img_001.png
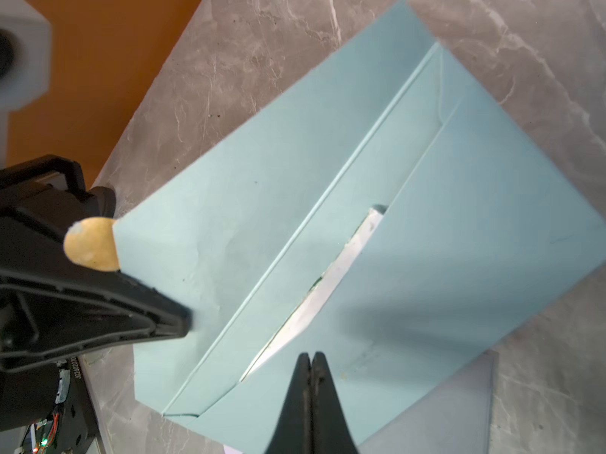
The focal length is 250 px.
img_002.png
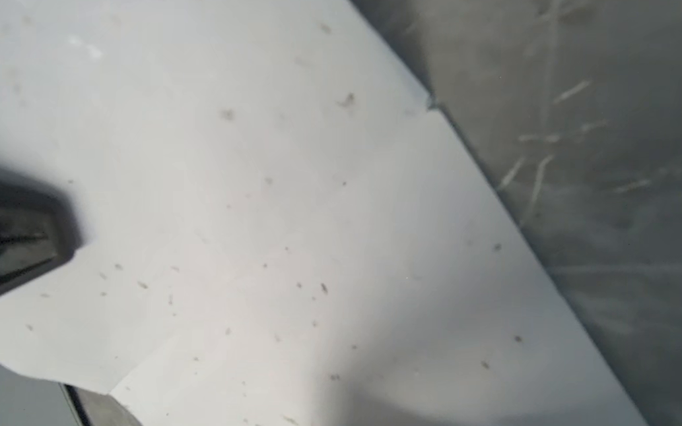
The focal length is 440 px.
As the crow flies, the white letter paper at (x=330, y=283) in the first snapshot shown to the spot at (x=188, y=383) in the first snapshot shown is 96 millimeters.
